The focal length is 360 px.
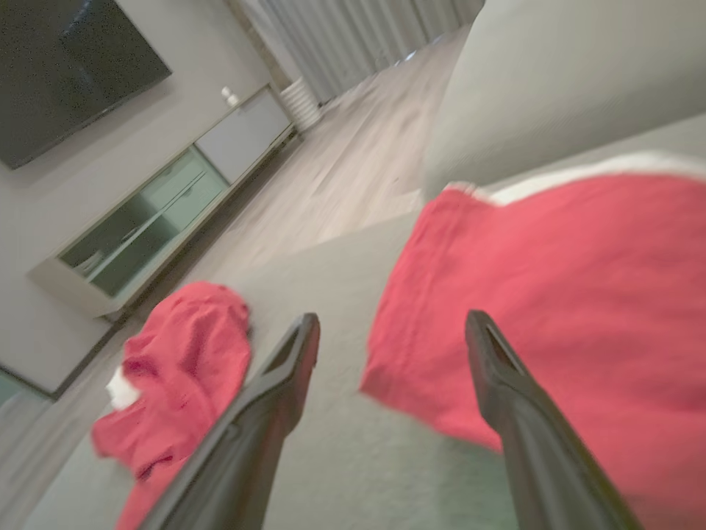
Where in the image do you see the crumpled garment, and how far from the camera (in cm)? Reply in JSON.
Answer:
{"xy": [188, 354], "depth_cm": 33.6}

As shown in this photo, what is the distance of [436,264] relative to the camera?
178mm

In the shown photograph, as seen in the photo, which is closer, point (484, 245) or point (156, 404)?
point (484, 245)

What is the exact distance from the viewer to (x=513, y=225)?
0.179m

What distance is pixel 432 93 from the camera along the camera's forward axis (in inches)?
80.72

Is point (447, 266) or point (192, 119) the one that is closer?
point (447, 266)

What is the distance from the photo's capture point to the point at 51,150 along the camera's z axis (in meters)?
2.031

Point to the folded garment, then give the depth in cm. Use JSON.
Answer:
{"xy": [615, 308], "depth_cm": 12.4}

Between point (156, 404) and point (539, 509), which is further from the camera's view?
point (156, 404)

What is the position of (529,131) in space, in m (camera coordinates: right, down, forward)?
(0.228, -0.173, 0.462)

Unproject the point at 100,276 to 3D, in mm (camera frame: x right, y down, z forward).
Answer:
(-1223, 59, 1858)

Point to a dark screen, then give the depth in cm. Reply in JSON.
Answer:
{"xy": [41, 65], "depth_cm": 198.5}

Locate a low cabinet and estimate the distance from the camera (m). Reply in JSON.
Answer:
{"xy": [159, 213], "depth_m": 2.093}

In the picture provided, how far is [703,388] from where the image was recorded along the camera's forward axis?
0.316 ft

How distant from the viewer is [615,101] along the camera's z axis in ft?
1.322

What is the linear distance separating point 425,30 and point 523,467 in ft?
12.465

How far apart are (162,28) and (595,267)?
3.335 metres

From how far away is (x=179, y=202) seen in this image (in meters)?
2.182

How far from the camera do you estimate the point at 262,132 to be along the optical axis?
2.758 metres

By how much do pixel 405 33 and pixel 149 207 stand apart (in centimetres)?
260.0

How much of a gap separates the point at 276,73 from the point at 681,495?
11.935 ft
